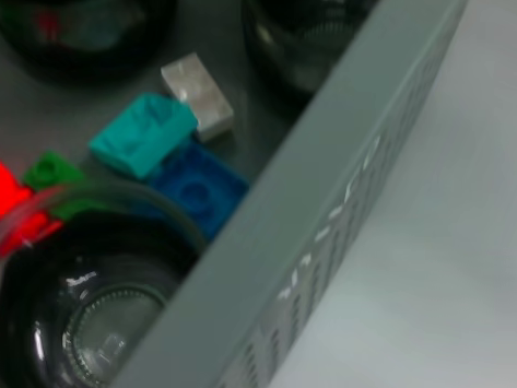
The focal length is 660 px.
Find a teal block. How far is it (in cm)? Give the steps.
Location: (156, 122)
Endpoints: (110, 166), (177, 102)
Apparent size = √((177 - 110)² + (166 - 102)²) = 93 px
Actual size ≈ 3.5 cm
Depth = focal length · actual size / apparent size = 660 · 3.5 / 93 = 24.8 cm
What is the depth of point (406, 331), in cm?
24.3
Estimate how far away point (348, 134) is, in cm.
9.2
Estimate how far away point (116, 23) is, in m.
0.246
